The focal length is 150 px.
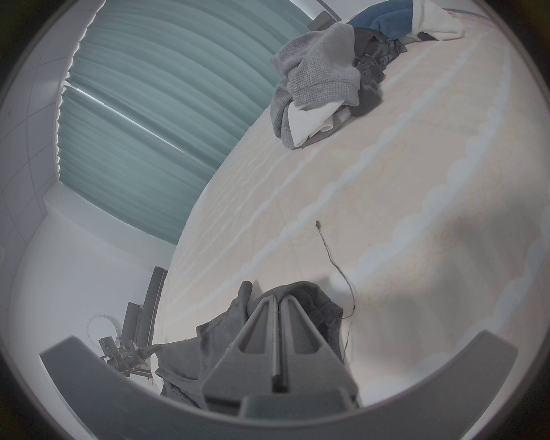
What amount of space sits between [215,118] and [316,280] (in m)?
1.519

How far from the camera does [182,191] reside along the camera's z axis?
1609 millimetres

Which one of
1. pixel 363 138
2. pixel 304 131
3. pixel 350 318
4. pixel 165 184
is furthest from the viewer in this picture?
pixel 165 184

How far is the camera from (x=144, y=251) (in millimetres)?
1827

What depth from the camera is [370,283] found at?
0.083m

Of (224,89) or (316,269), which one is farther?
(224,89)

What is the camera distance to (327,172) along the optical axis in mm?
159

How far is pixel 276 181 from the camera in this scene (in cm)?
24.4

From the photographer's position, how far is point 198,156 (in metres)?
1.352

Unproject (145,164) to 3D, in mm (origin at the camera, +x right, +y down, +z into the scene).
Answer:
(-1466, -632, 1287)

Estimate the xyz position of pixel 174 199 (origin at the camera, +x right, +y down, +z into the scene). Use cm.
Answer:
(-127.8, -26.4, 167.3)

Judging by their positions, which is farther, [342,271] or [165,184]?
[165,184]

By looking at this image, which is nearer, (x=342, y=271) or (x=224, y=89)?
(x=342, y=271)

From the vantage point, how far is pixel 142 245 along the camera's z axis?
1840mm

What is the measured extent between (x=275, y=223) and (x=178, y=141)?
1608mm

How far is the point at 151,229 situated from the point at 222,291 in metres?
2.555

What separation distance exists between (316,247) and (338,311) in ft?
0.188

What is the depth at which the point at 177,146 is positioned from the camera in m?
1.246

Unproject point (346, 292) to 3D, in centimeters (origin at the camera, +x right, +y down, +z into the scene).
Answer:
(5.0, 5.1, 9.2)

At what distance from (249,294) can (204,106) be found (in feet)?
5.010

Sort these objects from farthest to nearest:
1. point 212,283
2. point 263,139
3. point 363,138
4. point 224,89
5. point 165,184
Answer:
point 165,184, point 224,89, point 263,139, point 212,283, point 363,138

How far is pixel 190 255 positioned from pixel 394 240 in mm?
613

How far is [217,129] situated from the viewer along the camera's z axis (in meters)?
1.200
